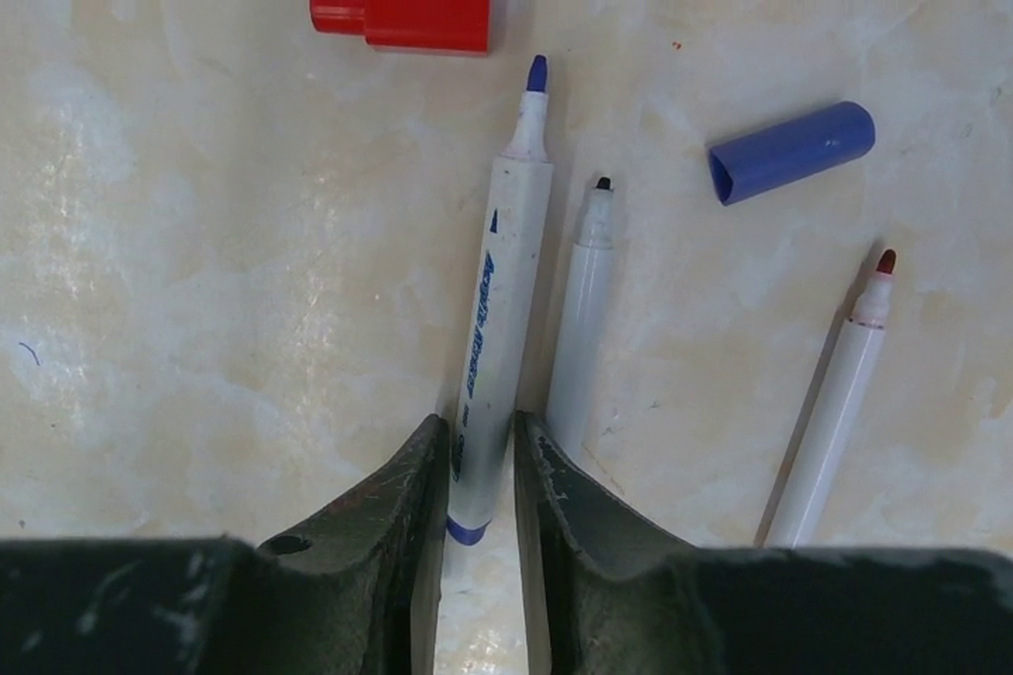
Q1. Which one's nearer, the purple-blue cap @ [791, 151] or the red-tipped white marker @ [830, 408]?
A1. purple-blue cap

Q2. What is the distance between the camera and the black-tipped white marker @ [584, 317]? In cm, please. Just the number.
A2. 14

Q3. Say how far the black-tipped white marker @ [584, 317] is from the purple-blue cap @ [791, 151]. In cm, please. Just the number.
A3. 5

